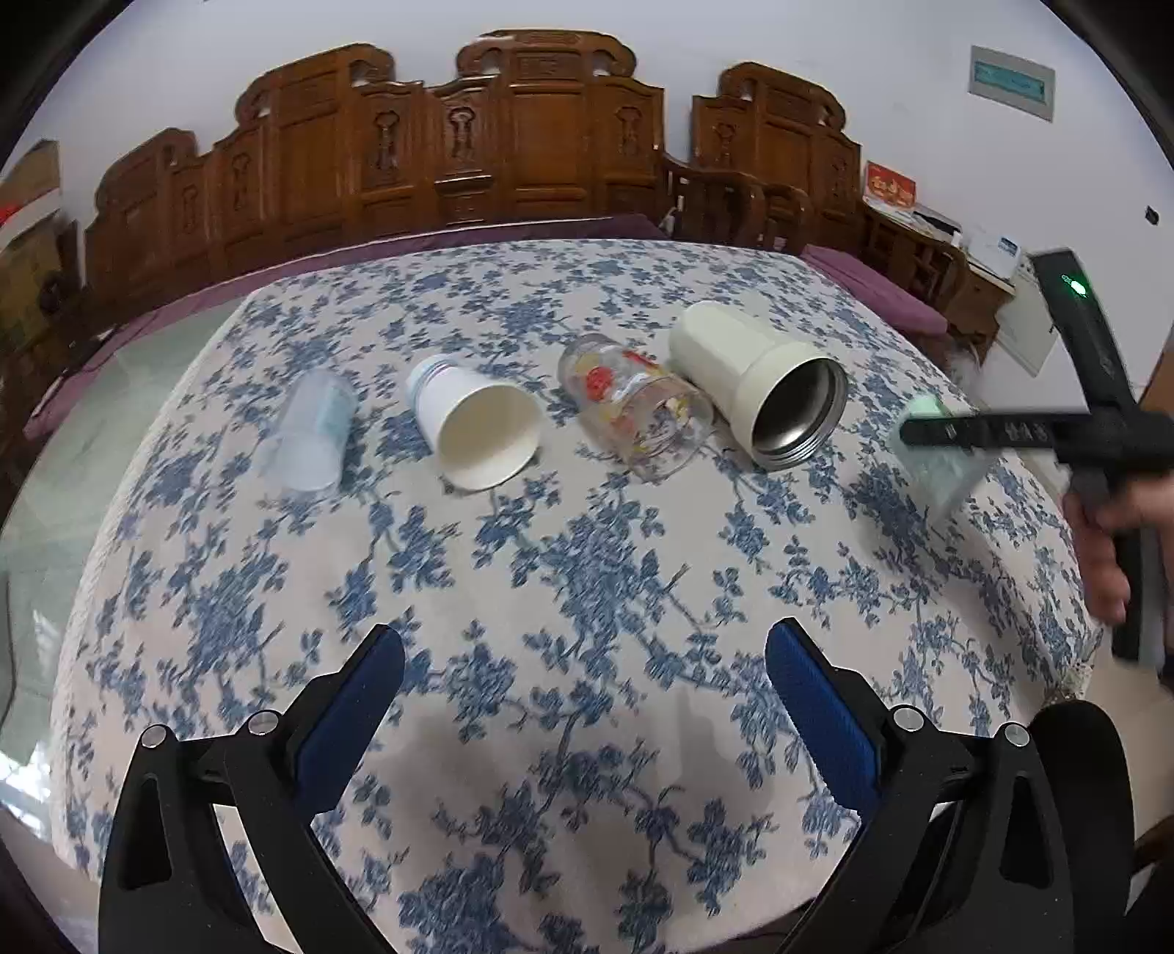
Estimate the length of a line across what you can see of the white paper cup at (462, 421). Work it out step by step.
Actual size ≈ 6.3 cm
Endpoints: (426, 439), (524, 391)
Size in pixels = sqrt((524 - 426)^2 + (439 - 391)^2) = 109 px
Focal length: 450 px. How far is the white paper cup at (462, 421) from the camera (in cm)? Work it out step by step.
Distance = focal length * actual size / size in pixels = 450 * 6.3 / 109 = 26.0 cm
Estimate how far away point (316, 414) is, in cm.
25.2
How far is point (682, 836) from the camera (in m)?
0.153
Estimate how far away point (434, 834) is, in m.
0.147
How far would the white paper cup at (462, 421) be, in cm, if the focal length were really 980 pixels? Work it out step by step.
Distance = focal length * actual size / size in pixels = 980 * 6.3 / 109 = 56.6 cm
